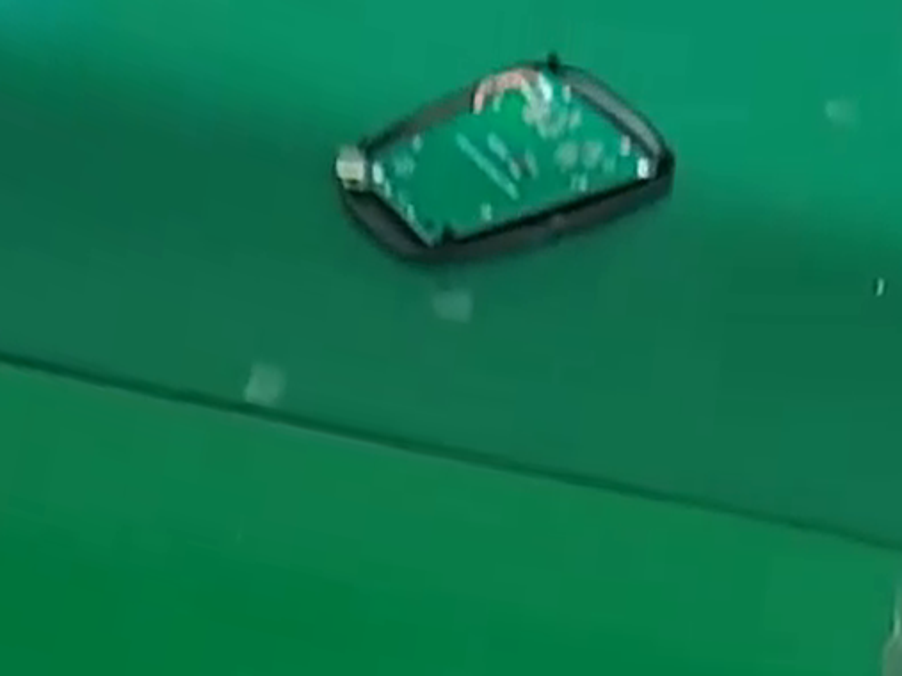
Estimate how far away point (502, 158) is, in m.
0.399
